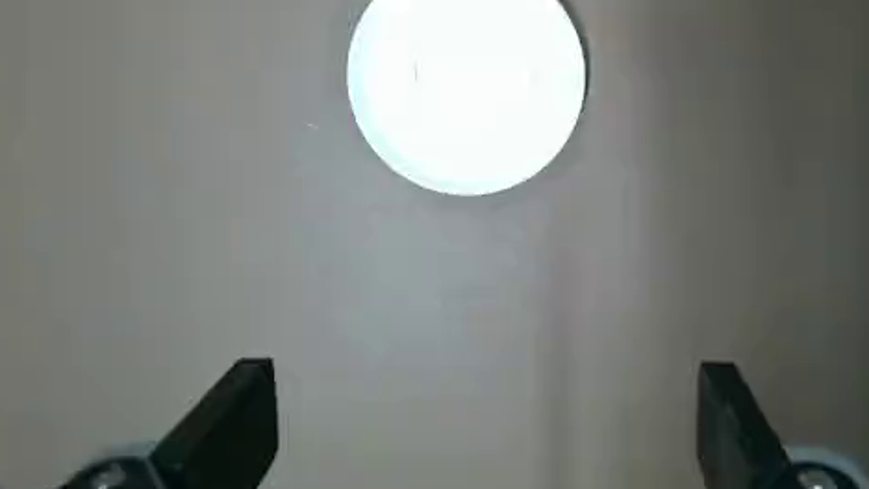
[request] If the gripper moves 30 centimeters in the direction it points, is it still short of the white disc, or not?
[reply] yes
[request] With respect to the gripper, is the white disc located on the left or on the right?
[reply] left
